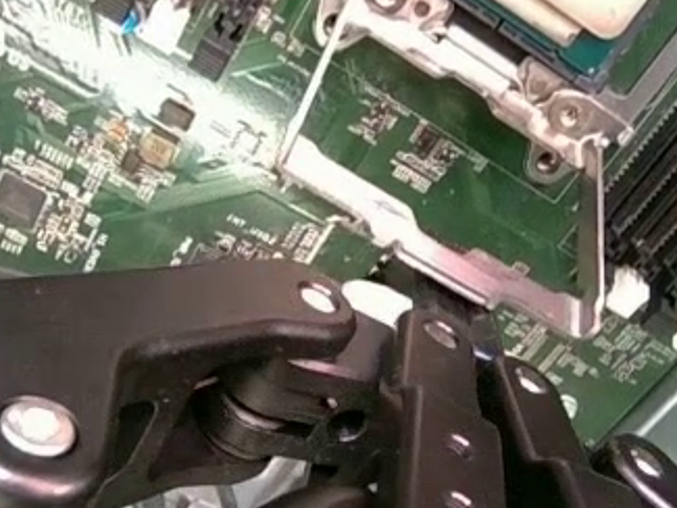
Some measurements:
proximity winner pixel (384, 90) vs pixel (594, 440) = pixel (384, 90)
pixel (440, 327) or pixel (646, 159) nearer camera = pixel (440, 327)
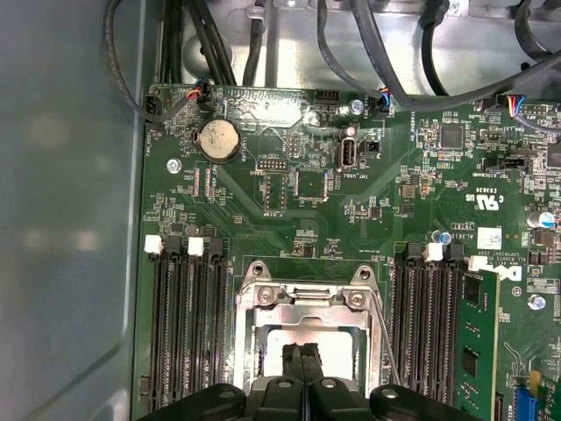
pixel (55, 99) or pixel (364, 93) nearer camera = pixel (55, 99)
